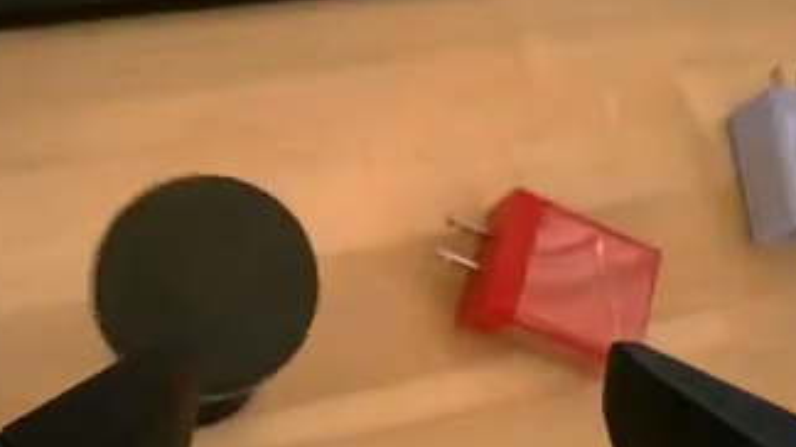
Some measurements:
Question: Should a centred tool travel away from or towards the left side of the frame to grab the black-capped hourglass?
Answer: towards

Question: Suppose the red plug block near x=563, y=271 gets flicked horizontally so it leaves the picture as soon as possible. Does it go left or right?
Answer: right

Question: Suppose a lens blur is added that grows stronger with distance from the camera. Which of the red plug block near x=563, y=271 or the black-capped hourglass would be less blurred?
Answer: the black-capped hourglass

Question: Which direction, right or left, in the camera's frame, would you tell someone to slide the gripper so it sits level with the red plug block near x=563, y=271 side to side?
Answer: right

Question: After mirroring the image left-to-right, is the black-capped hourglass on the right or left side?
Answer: right

